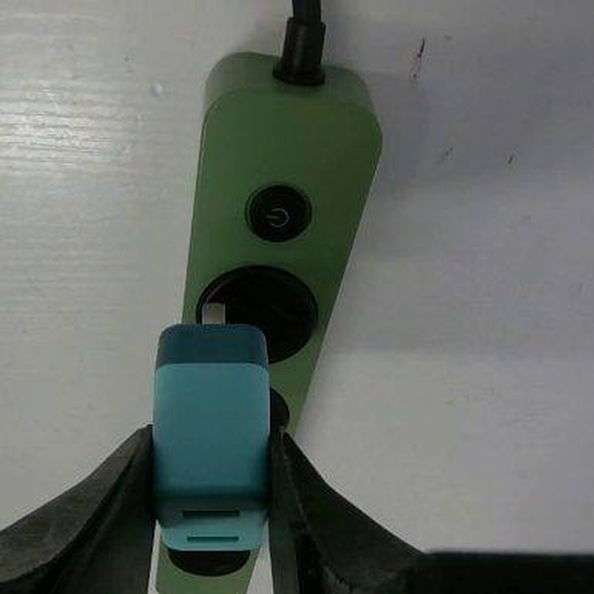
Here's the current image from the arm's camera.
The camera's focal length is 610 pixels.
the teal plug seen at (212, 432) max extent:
5.4 centimeters
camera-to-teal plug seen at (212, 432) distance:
13.4 centimeters
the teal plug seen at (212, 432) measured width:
2.6 centimeters
